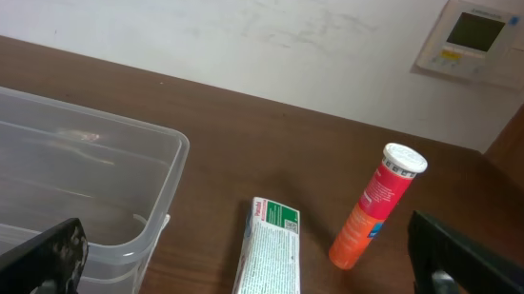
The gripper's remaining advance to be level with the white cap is 0.14 m.
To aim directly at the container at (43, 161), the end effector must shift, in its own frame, down.
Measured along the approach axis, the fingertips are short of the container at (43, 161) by 0.18 m.
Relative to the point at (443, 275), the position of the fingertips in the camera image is higher.
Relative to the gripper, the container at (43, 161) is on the left.
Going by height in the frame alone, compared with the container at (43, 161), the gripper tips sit lower.
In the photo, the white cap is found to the right of the gripper.
